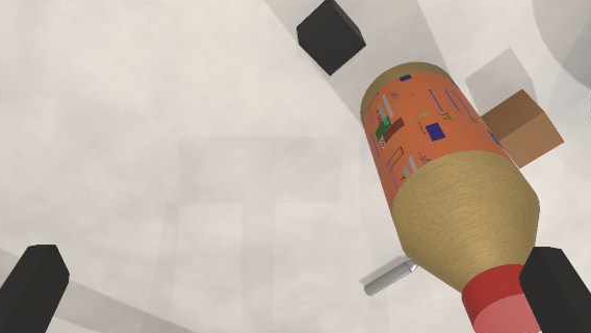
Relative to the camera, the surface at (445, 307) sits at a depth of 421 mm.
Seen from the camera, the surface at (466, 73) lies further off than the bottle at (454, 195) by about 94 mm.
From the viewpoint of this photo, the block at (330, 36) is 232 mm away.
In this image, the depth of the surface at (503, 220) is roughly 175 mm.
The vector from the surface at (148, 290) to the block at (330, 36) has a length of 275 mm.
The estimated depth of the surface at (148, 290) from the camera is 386 mm.
